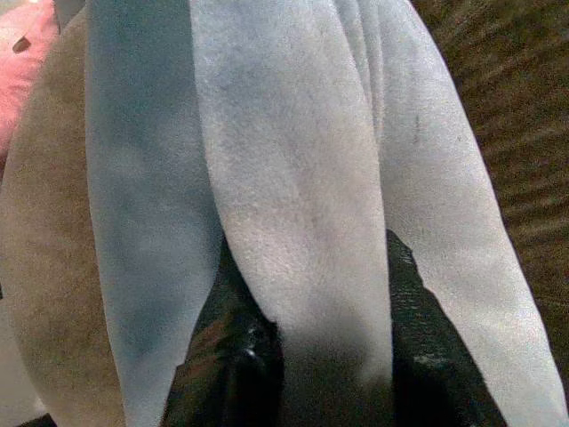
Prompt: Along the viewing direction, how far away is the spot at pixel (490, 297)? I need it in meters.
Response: 0.098 m

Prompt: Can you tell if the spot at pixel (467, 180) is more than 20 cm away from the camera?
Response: No

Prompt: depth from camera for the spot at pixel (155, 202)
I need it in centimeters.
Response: 9.7 cm

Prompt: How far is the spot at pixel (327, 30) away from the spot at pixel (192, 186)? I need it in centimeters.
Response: 4.9 cm

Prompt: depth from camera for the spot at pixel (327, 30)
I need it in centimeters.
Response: 6.4 cm

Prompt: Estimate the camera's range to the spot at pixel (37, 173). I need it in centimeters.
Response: 37.6 cm

